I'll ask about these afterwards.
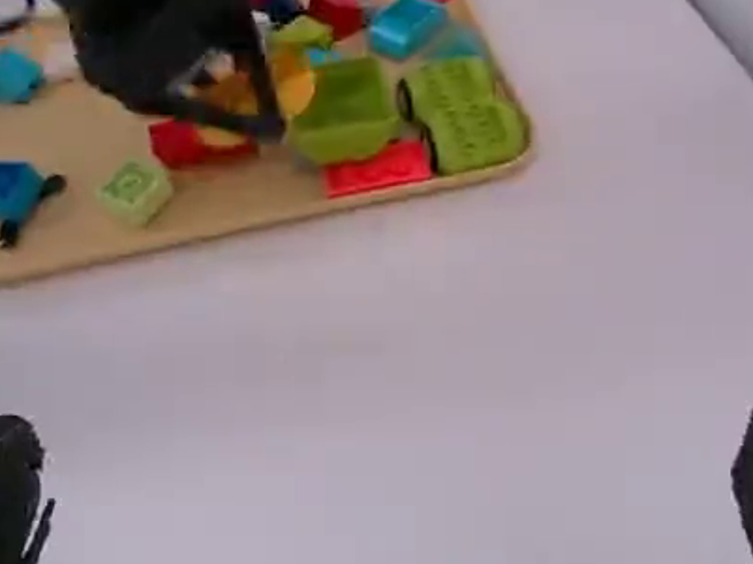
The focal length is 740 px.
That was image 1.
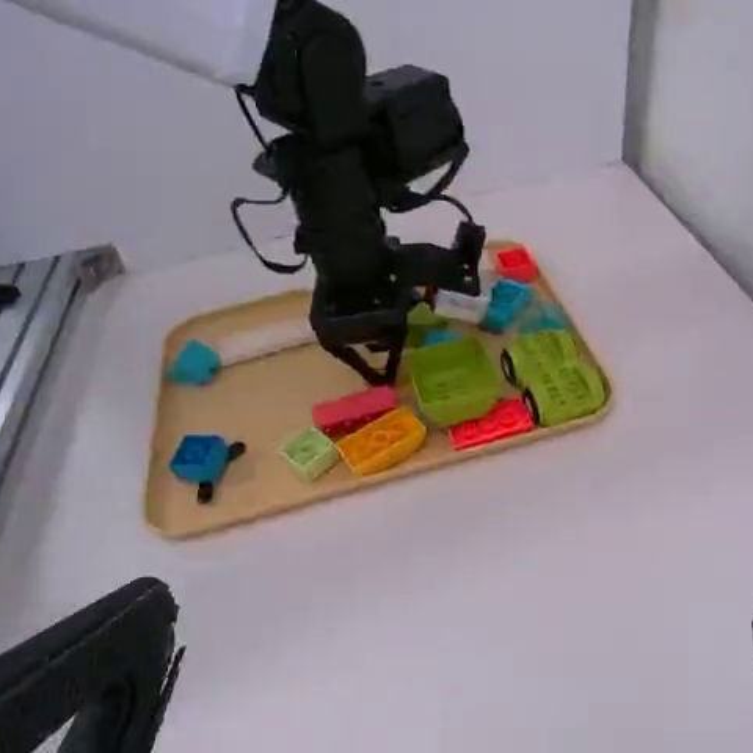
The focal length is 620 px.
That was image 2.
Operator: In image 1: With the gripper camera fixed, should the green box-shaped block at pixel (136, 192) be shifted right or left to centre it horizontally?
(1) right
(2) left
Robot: 1
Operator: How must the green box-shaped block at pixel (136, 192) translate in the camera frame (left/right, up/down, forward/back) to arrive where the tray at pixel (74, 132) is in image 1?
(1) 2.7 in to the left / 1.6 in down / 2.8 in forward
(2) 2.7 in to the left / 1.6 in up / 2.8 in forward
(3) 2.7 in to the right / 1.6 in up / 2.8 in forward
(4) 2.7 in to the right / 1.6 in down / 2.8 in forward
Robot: 2
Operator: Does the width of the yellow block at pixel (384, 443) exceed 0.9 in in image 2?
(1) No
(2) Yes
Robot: 2
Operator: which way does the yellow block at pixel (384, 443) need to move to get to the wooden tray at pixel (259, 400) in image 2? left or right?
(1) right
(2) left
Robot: 2
